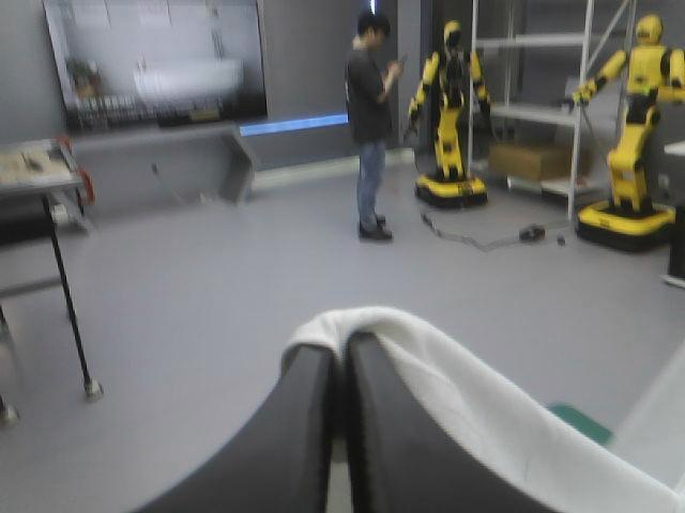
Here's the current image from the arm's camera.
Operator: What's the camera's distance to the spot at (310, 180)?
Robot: 5.46 m
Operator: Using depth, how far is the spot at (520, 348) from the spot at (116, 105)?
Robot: 3.72 m
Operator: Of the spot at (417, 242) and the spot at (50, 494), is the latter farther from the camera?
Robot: No
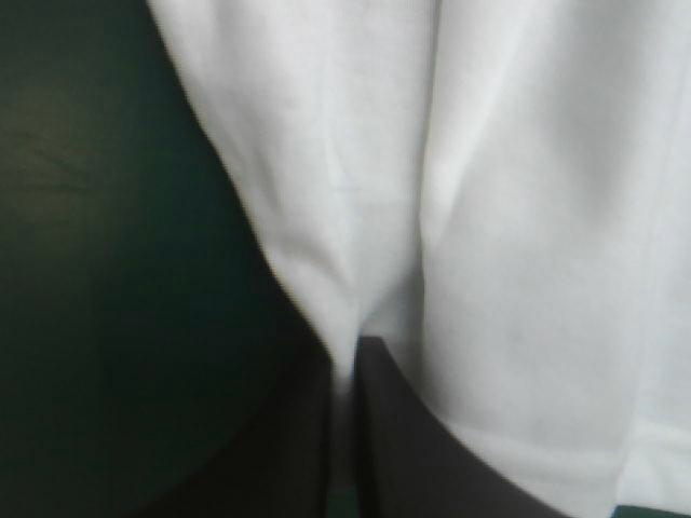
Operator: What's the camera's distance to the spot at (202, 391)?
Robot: 0.11 m
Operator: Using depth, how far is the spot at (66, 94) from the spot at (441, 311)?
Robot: 0.08 m
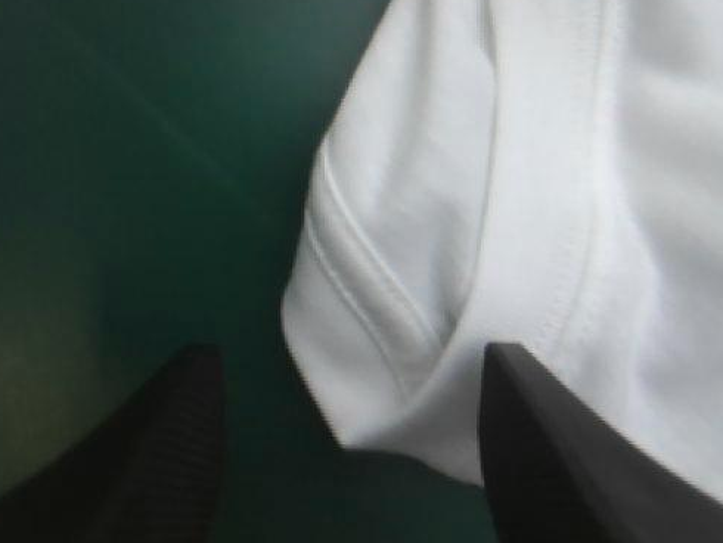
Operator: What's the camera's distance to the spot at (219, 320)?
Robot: 0.14 m
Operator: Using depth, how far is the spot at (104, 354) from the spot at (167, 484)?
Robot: 0.06 m
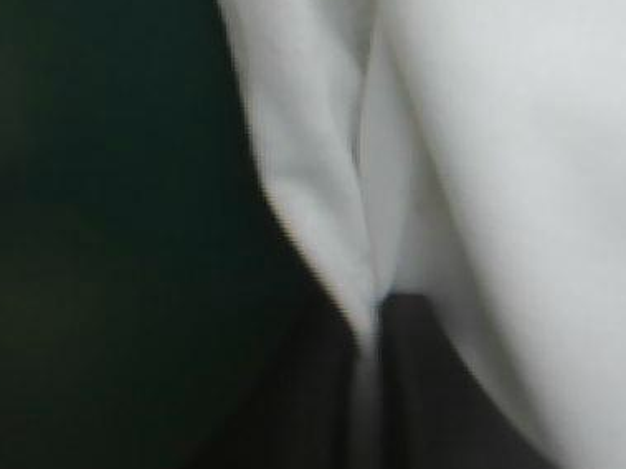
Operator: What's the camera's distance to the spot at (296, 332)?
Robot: 0.10 m
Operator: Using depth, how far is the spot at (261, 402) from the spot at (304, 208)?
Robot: 0.03 m
